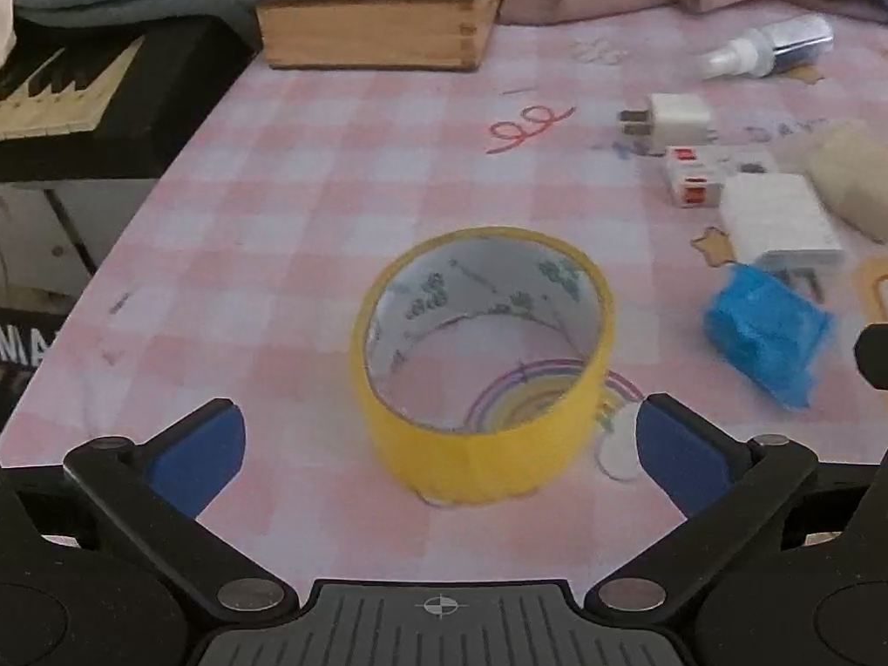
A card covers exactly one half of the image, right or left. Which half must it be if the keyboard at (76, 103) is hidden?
left

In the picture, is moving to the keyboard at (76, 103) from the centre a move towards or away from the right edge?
away from

